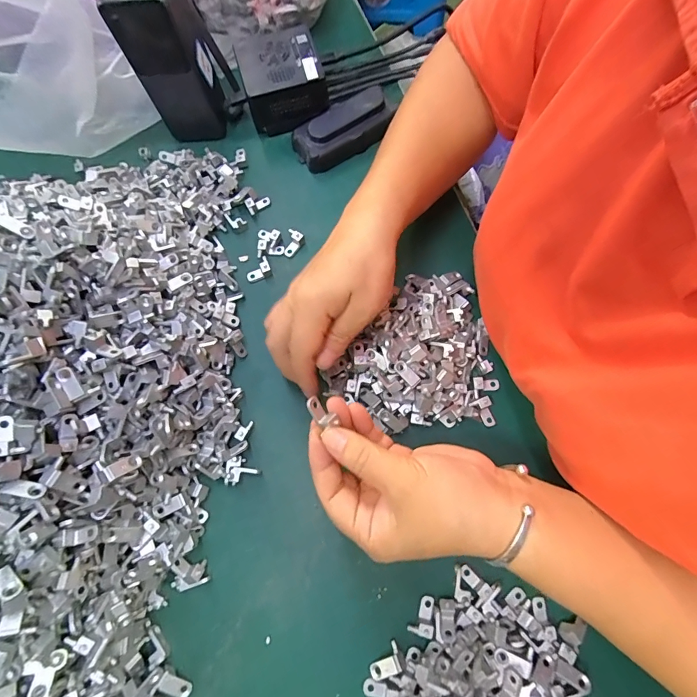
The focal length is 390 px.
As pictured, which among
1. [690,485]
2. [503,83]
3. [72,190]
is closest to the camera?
[690,485]

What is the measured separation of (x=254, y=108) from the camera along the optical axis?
376 mm

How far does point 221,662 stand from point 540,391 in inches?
11.34

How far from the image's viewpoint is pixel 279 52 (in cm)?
36.8

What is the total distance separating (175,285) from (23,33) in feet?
0.924

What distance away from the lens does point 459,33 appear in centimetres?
28.0

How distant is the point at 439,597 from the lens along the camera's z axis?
0.278 metres

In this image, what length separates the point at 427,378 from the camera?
0.307 m

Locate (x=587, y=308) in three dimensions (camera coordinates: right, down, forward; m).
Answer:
(0.131, -0.022, 0.214)

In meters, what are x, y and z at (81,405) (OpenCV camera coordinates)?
(-0.178, 0.038, 0.260)

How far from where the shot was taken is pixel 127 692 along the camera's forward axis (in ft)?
0.851

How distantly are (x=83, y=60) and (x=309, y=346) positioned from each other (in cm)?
35.2

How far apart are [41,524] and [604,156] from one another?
35.9 cm

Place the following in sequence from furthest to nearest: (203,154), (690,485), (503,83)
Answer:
(203,154) → (503,83) → (690,485)

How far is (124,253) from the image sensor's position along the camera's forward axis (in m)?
0.303

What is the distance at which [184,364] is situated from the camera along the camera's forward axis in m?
0.306

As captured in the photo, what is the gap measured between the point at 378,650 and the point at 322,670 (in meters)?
0.041

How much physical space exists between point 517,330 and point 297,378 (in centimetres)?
15.7

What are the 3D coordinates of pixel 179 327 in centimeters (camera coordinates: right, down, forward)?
(-13.1, -1.7, 30.2)

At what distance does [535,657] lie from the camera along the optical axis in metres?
0.255

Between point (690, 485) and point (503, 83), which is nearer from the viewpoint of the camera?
point (690, 485)

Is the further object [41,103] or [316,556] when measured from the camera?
[41,103]

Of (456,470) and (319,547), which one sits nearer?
(456,470)
